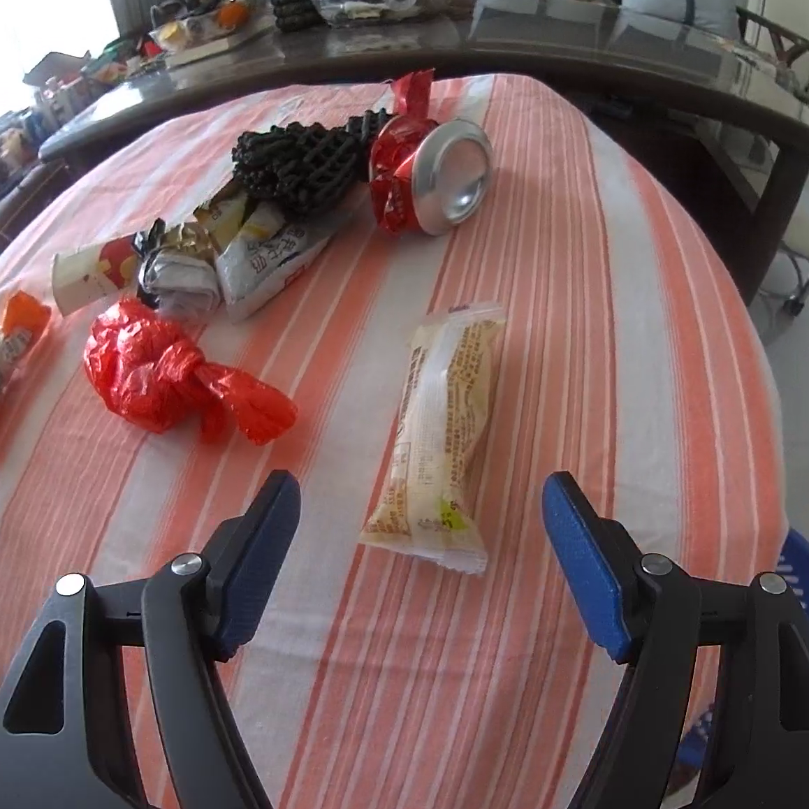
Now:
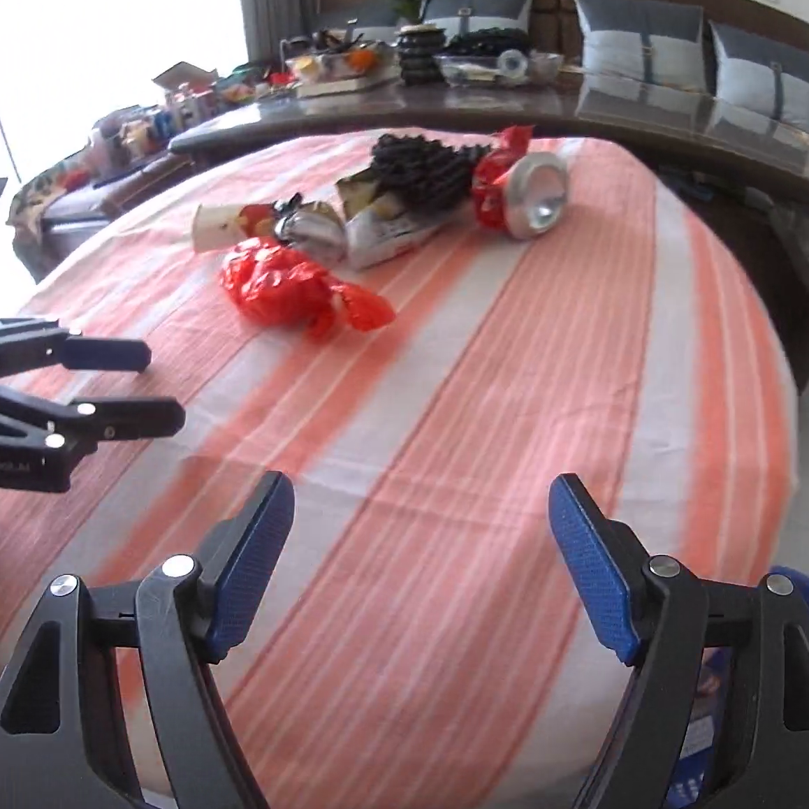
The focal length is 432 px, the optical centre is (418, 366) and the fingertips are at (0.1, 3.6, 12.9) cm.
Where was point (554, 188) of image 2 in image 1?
[473, 167]
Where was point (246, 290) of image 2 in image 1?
[114, 397]
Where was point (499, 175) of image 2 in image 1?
[401, 159]
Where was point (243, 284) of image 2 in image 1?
[110, 388]
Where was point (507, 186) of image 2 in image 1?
[414, 174]
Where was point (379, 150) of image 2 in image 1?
[240, 155]
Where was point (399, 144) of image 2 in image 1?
[265, 143]
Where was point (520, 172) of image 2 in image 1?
[429, 153]
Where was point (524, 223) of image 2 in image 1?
[440, 216]
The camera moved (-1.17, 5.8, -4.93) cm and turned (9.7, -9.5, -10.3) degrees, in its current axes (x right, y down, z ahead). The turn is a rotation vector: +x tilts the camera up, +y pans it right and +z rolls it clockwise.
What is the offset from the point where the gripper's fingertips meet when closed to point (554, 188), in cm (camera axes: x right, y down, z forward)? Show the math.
In image 1: (473, 167)
Lens distortion: too large to triangulate
Estimated depth ≈ 25.8 cm
Right of the camera ≈ 9.0 cm
Down from the camera ≈ -11.7 cm
From the fingertips = (right, down, depth) - fingertips = (9.0, -11.7, 25.8) - (0.1, 3.6, 12.9) = (8.9, -15.3, 12.9) cm
Between the fingers? no
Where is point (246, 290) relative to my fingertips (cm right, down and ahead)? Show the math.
In image 1: (114, 397)
Lens distortion: large, but it has little effect on this depth
With the camera's turn undone = (114, 397) rotated by (-9.7, 9.5, 10.3) degrees = (200, 420)
Shift in y = 420 - 290 = 130 px
Pixels from centre = 420 - 366 = 54 px
Depth = (focal length * move down - pixels from centre * move ahead) / shift = (432 * 5.8 - 54 * (-4.93)) / 130 = (2505.6 - (-266.22)) / 130 = 2771.82 / 130 = 21.3 cm
Right of the camera ≈ -9.1 cm
Down from the camera ≈ -4.0 cm
From the fingertips = (right, down, depth) - fingertips = (-9.1, -4.0, 21.3) - (0.1, 3.6, 12.9) = (-9.2, -7.6, 8.4) cm
Between the fingers? no
